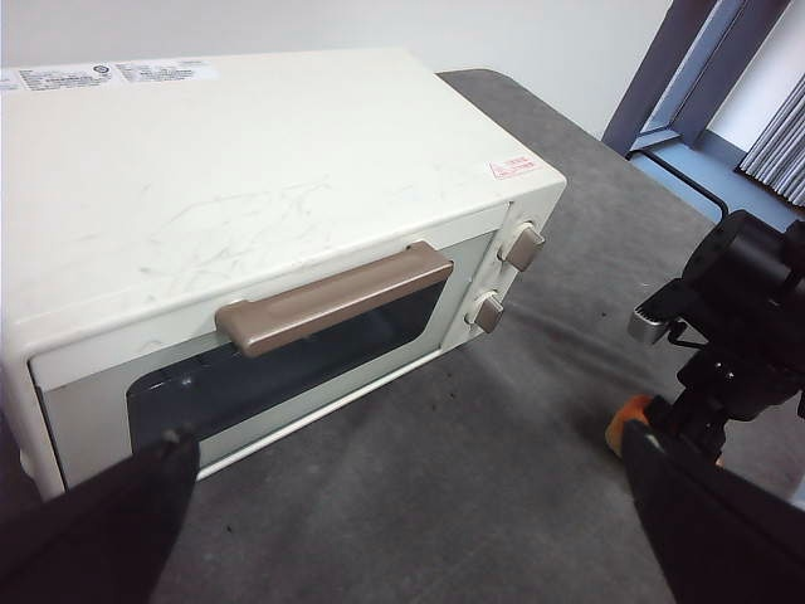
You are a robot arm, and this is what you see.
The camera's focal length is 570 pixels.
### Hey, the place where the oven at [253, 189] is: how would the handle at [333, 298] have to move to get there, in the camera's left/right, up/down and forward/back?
4.7 centimetres left, 6.0 centimetres up and 2.4 centimetres forward

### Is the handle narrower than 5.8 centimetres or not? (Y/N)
Y

